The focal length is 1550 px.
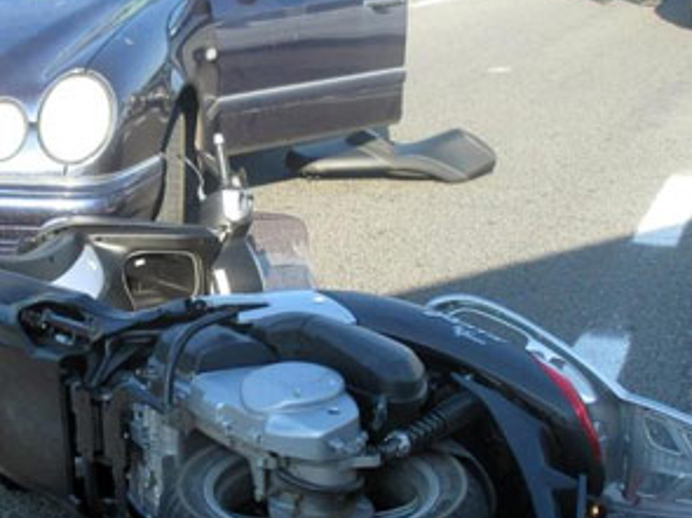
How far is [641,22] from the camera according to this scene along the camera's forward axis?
51.5 ft

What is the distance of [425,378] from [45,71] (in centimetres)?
223

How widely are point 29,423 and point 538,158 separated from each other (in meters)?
5.42

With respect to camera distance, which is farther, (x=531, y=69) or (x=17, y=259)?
(x=531, y=69)

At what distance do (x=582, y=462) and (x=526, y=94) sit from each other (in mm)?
7685

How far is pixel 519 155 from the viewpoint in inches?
332

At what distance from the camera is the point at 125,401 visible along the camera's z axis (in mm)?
3086

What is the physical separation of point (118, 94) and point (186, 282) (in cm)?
95

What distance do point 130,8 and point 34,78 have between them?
714 millimetres

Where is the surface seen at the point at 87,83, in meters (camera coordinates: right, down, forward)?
(-0.81, -0.55, 4.81)

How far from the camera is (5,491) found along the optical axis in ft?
12.3

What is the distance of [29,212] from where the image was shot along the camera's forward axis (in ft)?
15.1

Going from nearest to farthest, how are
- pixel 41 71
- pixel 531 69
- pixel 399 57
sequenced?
pixel 41 71 → pixel 399 57 → pixel 531 69

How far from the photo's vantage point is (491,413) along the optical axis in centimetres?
303

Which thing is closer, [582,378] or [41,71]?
[582,378]

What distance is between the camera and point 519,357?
3.19 m

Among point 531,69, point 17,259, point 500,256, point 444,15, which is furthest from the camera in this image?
point 444,15

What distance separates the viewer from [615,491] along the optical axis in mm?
3268

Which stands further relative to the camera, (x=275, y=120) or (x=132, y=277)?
(x=275, y=120)

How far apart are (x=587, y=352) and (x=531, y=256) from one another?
131cm

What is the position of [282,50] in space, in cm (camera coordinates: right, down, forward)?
(-27, -89, 659)

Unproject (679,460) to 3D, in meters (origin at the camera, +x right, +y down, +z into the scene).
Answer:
(0.72, 0.44, 3.40)

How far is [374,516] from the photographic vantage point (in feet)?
9.63
